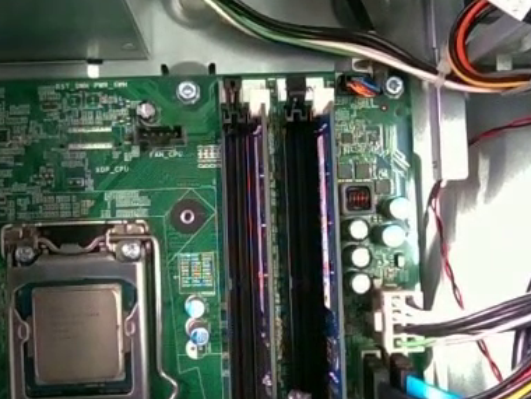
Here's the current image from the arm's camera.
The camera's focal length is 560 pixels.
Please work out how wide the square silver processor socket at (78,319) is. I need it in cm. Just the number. 2.9
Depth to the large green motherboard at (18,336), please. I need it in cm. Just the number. 18.3
